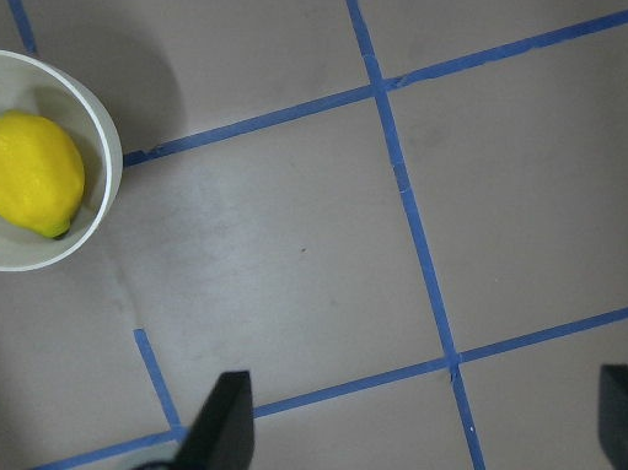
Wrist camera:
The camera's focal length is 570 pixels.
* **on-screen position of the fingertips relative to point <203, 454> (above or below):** above
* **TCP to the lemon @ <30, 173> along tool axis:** 23 cm
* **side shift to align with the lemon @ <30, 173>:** 25 cm to the left
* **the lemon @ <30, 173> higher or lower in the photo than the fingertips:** higher
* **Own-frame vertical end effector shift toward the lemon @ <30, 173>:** up
